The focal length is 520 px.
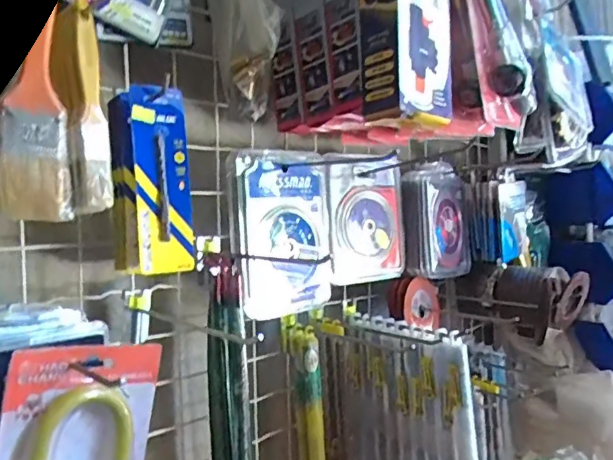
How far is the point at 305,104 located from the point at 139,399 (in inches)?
13.82

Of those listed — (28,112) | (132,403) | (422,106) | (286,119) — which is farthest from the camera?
(286,119)

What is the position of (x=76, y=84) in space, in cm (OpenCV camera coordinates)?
(-18.6, -11.8, 41.7)

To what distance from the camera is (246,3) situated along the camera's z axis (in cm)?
51.0

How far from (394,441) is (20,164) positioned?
0.547m

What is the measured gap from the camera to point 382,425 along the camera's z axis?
67.0cm

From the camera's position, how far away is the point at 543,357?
94.3 cm

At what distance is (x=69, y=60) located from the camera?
1.364 feet

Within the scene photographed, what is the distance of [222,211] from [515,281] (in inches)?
20.03

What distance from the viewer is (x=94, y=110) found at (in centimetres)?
41.3

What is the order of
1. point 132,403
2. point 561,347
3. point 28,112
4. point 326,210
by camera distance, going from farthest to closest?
point 561,347 → point 326,210 → point 132,403 → point 28,112

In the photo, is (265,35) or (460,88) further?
(460,88)

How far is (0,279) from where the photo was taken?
1.525ft

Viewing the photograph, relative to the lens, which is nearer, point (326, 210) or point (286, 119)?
point (286, 119)

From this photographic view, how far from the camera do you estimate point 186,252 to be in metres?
0.473

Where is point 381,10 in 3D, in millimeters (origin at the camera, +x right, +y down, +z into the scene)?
(72, -210, 492)

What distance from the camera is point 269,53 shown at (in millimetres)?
501

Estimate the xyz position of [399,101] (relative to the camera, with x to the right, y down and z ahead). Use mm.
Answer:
(86, -120, 480)

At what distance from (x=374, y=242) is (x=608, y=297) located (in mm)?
533

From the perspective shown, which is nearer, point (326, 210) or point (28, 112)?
point (28, 112)

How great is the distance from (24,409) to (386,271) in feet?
1.641

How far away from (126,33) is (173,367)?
34.7 cm

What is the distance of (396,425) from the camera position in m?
0.655
